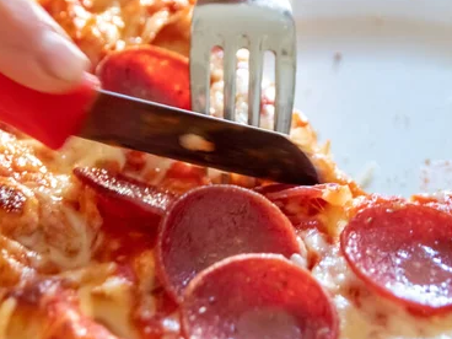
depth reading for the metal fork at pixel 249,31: 39cm
